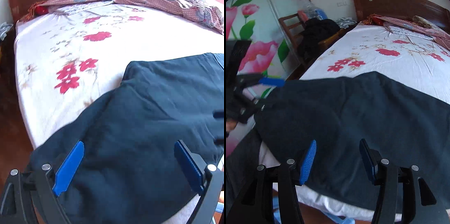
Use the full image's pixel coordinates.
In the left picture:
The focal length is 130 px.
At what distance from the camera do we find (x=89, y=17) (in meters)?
0.56

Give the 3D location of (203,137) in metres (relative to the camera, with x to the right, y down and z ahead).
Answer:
(0.159, 0.047, 0.175)

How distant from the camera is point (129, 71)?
23.2cm

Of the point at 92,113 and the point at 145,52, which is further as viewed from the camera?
the point at 145,52

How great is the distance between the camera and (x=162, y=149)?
16.3 cm

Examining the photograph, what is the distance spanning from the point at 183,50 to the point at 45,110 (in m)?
0.45

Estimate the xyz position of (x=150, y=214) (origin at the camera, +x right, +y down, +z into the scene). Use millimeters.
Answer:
(43, 132, 116)

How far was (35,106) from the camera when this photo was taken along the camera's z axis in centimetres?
23.6

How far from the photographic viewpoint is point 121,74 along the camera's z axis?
10.71 inches

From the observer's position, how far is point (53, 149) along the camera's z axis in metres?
0.16

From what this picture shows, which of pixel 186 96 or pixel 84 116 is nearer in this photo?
pixel 84 116

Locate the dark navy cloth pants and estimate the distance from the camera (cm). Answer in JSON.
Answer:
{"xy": [159, 114], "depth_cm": 18.9}

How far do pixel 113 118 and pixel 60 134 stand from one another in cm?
8.3

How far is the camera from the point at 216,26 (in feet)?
1.68

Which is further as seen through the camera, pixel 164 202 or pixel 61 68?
pixel 61 68

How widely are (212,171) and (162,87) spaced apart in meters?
0.20

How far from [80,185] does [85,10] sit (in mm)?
966

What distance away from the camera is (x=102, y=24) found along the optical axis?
1.511 ft
